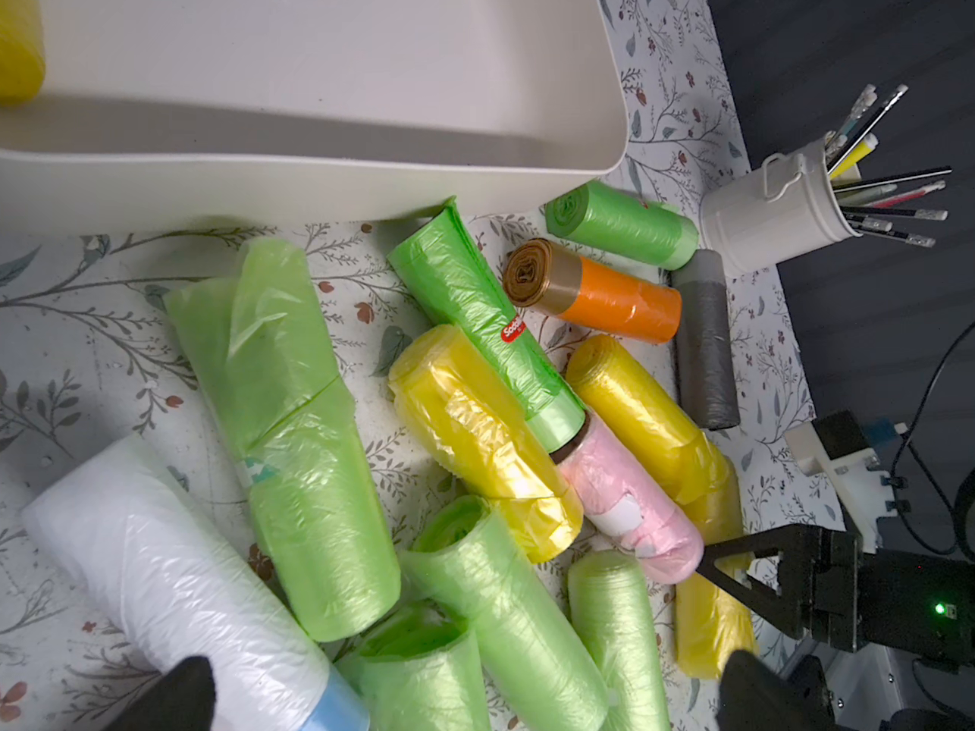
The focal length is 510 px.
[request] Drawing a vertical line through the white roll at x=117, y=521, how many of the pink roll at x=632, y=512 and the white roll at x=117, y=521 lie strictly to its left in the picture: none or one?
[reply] none
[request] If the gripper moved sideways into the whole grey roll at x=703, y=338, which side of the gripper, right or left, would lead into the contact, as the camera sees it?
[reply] right
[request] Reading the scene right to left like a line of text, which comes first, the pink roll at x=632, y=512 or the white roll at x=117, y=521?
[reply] the pink roll
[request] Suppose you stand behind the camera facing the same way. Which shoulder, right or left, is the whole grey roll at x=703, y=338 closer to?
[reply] right
